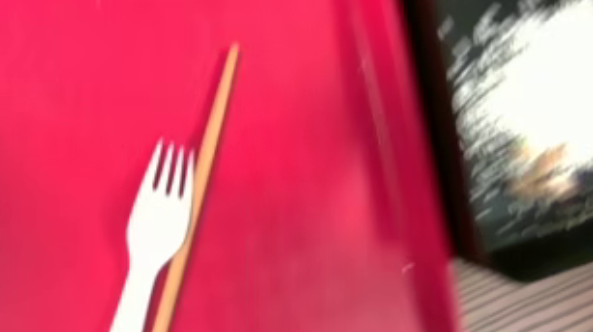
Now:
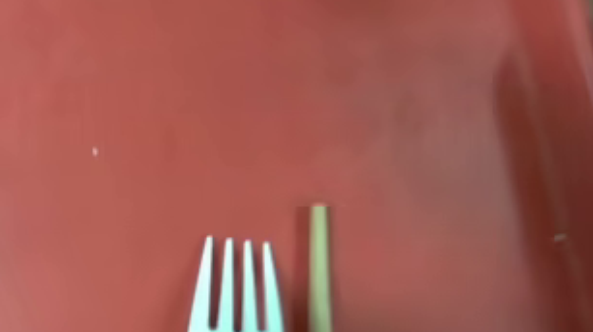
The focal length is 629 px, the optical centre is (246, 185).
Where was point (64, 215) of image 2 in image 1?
[80, 42]
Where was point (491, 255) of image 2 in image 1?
[326, 78]
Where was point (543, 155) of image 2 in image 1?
[357, 22]
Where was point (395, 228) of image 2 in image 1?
[271, 59]
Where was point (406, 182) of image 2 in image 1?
[278, 33]
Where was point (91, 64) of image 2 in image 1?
out of view
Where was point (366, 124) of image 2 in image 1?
out of view
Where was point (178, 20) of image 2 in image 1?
out of view
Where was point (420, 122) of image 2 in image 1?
out of view
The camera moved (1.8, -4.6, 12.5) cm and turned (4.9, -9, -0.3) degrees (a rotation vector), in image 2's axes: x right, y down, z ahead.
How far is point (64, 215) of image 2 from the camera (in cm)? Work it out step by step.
Match in image 1: (80, 42)
Lens distortion: small
Without the rotation = (80, 42) rotated by (-4.9, 9, 0.3) degrees = (185, 100)
Disparity in x = 185 - 64 = 121 px
Pixels from centre = 185 - 246 = -61 px
Depth = (focal length · move right - pixels from centre · move ahead) / disparity = (629 · 1.8 - (-61) · 12.5) / 121 = (1132.2 - (-762.5)) / 121 = 1894.7 / 121 = 15.7 cm
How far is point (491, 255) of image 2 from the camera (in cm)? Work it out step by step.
Match in image 1: (326, 78)
Lens distortion: small
Without the rotation = (326, 78) rotated by (-4.9, 9, 0.3) degrees = (428, 131)
Disparity in y = 131 - 255 = -124 px
Pixels from centre = 131 - 185 = -54 px
Depth = (focal length · move down - pixels from centre · move ahead) / disparity = (629 · (-4.6) - (-54) · 12.5) / (-124) = (-2893.4 - (-675)) / (-124) = -2218.4 / (-124) = 17.9 cm
